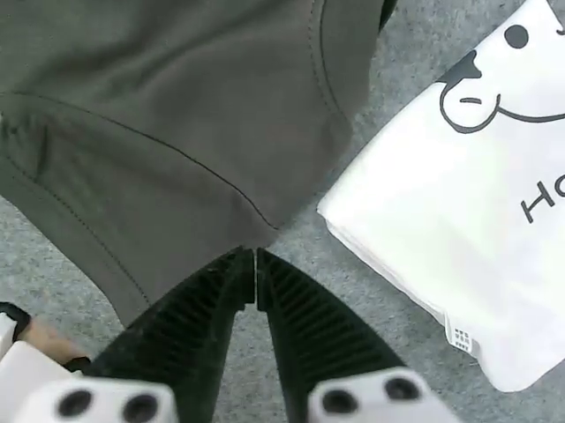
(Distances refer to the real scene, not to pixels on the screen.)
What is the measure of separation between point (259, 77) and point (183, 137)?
4.7 cm

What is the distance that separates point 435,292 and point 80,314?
0.648 ft

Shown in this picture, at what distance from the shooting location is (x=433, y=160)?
198 mm

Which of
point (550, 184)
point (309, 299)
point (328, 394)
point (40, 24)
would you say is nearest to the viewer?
point (328, 394)

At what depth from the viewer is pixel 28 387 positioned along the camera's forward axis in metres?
0.200

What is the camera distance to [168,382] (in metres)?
0.080

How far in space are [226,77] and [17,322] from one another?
180 millimetres

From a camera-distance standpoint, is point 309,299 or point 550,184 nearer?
point 309,299

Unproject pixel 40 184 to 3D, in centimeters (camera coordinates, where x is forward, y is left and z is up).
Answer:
(20.1, 11.8, 1.1)

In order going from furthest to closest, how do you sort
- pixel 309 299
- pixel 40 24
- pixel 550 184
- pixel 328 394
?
pixel 550 184, pixel 40 24, pixel 309 299, pixel 328 394

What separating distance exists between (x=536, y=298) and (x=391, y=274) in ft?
0.271

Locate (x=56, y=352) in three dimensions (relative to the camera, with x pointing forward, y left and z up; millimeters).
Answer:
(241, 132, -87)

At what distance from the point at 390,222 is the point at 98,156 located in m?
0.148

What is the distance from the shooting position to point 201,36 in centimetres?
18.2

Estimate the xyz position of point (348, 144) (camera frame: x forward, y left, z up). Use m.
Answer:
(0.205, -0.036, 0.032)

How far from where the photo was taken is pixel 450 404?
0.286 meters

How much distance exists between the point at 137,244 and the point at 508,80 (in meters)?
0.203

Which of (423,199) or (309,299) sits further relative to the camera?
(423,199)

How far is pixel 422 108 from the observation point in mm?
194

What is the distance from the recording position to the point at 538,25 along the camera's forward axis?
0.606 ft

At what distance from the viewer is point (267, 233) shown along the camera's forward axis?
222mm

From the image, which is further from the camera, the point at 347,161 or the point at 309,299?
the point at 347,161

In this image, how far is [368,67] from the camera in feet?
0.616
